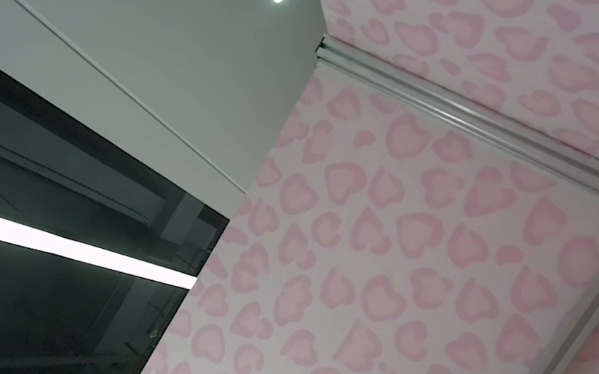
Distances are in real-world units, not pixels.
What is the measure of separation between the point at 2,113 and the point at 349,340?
6.592ft

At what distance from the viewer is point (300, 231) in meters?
0.887

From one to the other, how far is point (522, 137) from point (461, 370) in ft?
1.117

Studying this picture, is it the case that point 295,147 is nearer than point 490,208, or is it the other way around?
point 490,208

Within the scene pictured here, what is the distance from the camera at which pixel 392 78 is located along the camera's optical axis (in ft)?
2.928

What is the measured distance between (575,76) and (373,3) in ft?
0.919

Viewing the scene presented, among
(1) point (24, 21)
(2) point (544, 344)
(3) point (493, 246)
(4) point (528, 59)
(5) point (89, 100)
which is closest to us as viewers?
(4) point (528, 59)

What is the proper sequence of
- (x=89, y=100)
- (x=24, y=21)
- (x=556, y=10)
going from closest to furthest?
(x=556, y=10) → (x=24, y=21) → (x=89, y=100)

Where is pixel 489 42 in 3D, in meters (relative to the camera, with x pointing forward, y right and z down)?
(0.707, 0.234, -0.163)

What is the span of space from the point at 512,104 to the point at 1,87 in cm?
210.6

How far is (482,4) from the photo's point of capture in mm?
658

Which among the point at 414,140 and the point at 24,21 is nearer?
the point at 414,140

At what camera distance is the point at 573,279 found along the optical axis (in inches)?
29.98

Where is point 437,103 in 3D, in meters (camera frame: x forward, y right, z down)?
(0.858, 0.211, -0.115)

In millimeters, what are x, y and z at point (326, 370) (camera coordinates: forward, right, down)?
(807, 44, 293)

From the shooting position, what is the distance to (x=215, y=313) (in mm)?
885

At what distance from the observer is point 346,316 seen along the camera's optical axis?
82.6 centimetres

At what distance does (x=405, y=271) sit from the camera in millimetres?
824

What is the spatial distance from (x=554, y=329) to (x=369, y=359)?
0.266m

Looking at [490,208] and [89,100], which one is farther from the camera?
[89,100]

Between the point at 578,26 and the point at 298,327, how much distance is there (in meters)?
0.535

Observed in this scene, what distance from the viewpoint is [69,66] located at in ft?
5.824

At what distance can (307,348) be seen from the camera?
82.6 cm
